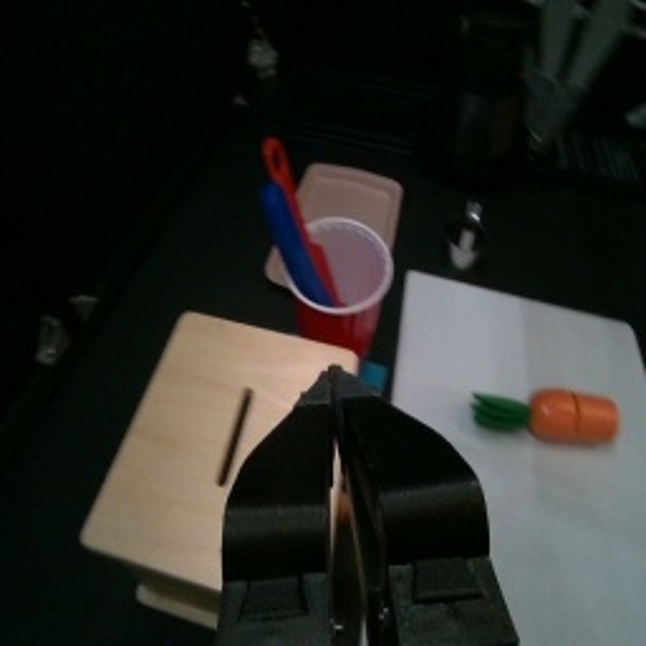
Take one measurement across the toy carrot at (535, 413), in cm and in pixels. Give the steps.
Physical size ≈ 12.6 cm
Endpoints: (474, 409), (620, 419)
Size in pixels = √((620 − 474)² + (419 − 409)²) = 146 px
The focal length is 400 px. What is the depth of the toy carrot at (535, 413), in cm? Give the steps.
Distance from the camera = focal length × physical size / size in pixels = 400 × 12.6 / 146 = 34.5 cm
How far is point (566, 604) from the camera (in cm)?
30.7
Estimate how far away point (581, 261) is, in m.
0.528
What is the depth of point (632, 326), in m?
0.469
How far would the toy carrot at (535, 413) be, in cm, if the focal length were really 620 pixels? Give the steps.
Distance from the camera = focal length × physical size / size in pixels = 620 × 12.6 / 146 = 53.5 cm
